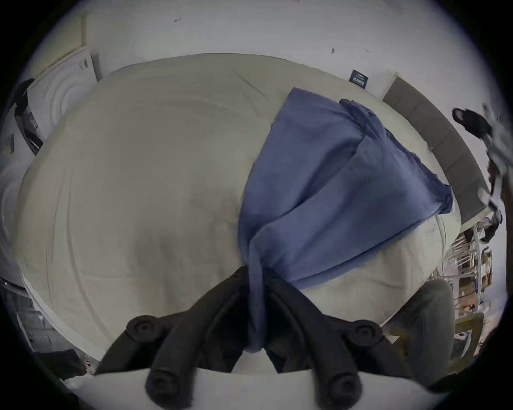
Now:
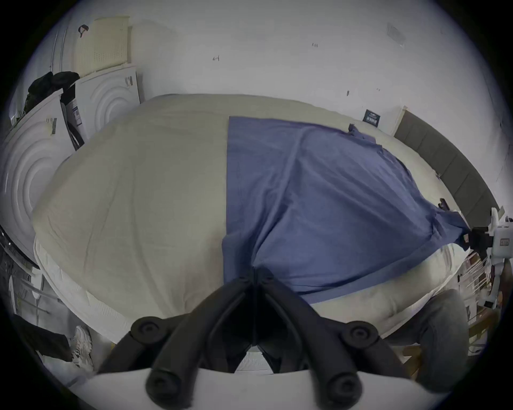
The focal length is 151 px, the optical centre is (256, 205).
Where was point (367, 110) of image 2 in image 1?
[354, 71]
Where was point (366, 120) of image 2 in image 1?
[353, 80]
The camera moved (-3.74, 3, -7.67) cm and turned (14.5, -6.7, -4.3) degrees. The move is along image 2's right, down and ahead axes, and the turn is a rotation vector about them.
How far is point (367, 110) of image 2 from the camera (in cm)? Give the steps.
In image 1: (354, 71)
Lens distortion: too large to triangulate
Estimated depth: about 87.2 cm
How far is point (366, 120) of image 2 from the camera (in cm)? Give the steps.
In image 1: (353, 80)
Lens distortion: too large to triangulate
Estimated depth: about 93.4 cm
